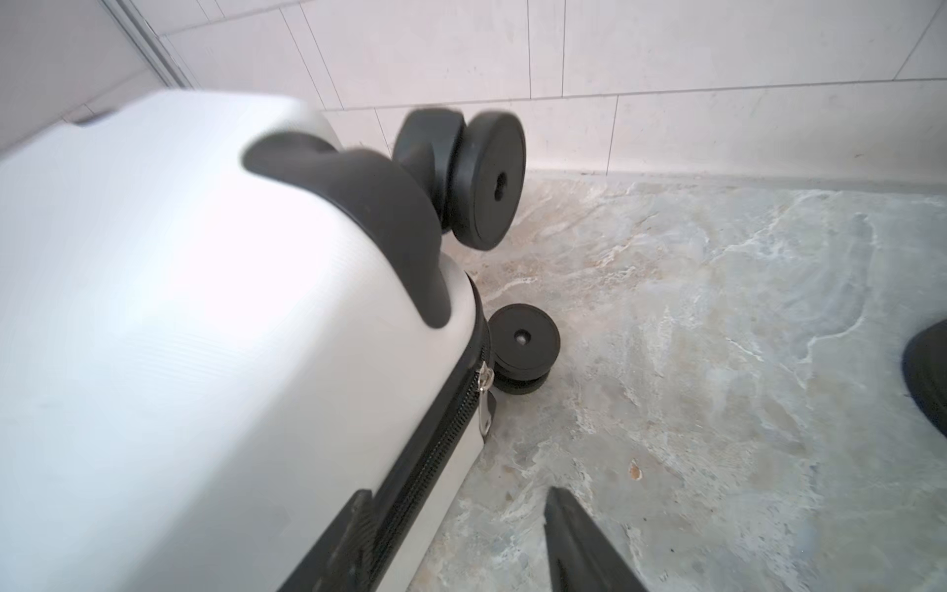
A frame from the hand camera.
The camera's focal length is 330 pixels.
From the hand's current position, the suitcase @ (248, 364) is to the left.
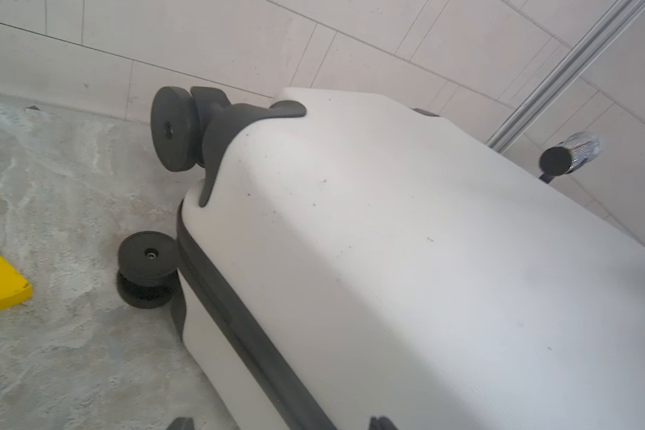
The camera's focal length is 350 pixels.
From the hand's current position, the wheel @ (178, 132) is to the left.
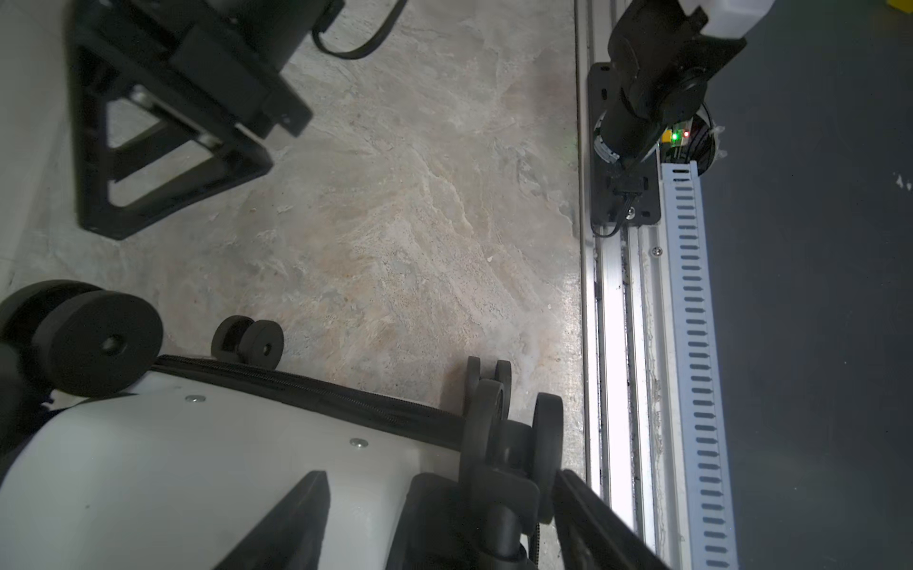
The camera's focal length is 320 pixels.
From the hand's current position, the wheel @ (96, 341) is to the left.
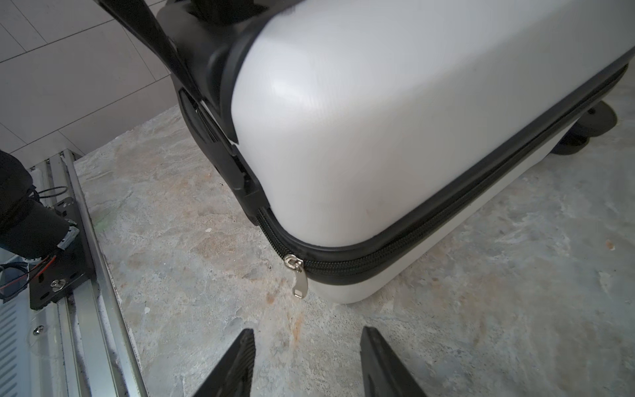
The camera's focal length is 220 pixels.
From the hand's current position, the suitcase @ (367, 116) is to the right.
